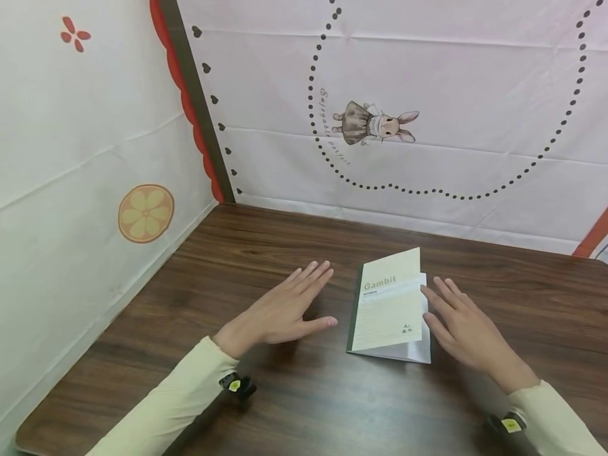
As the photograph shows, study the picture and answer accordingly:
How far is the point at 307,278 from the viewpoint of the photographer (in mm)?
509

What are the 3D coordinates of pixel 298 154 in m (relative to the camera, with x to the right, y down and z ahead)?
(-0.010, -0.184, 0.688)

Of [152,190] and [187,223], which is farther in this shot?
[187,223]

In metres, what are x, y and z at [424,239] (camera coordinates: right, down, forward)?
(0.298, 0.031, 0.709)

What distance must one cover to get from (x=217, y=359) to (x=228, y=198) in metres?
0.540

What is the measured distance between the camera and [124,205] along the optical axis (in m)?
0.588

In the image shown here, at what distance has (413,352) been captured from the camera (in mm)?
485

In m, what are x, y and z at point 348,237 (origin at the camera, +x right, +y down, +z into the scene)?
(0.109, 0.026, 0.724)

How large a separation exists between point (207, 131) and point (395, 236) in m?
0.513

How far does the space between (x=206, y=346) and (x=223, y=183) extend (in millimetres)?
508

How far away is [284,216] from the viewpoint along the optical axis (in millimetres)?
810

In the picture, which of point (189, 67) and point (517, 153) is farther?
point (189, 67)

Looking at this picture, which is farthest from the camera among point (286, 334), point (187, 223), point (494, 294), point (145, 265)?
point (187, 223)

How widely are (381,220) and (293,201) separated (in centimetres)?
23.6

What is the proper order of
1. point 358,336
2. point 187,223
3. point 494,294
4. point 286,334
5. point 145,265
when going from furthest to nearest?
1. point 187,223
2. point 145,265
3. point 494,294
4. point 358,336
5. point 286,334

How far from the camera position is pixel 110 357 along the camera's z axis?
1.824 ft

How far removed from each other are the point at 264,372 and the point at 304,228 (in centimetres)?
37.6

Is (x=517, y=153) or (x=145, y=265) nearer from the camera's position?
(x=517, y=153)

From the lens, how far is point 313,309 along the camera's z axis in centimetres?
57.4

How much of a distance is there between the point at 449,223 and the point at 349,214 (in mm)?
250

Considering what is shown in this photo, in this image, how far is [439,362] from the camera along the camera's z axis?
0.477 metres

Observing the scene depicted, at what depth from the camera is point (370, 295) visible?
1.837ft

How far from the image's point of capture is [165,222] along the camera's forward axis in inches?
27.07
